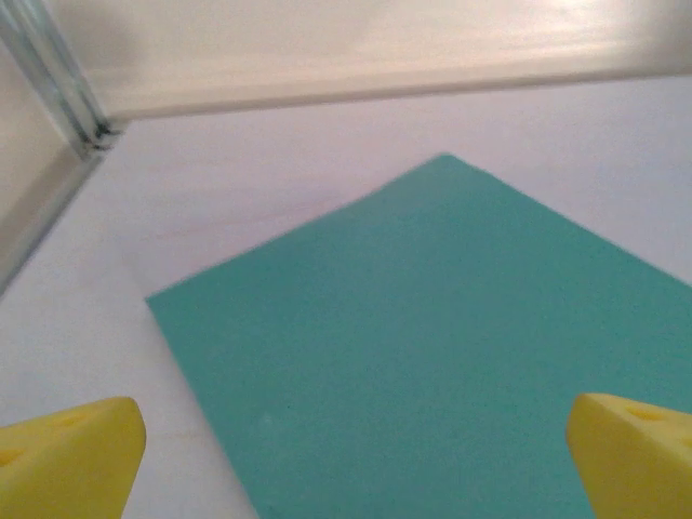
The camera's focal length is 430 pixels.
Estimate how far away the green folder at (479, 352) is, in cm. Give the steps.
Real size: about 24.8 cm
Opposite edges: (236, 471), (654, 268)
Size in pixels = sqrt((654 - 236)^2 + (471 - 268)^2) = 465 px
Distance = focal length * real size / size in pixels = 430 * 24.8 / 465 = 22.9 cm
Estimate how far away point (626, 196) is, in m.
0.29
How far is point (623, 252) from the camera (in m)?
0.25
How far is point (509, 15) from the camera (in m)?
0.40
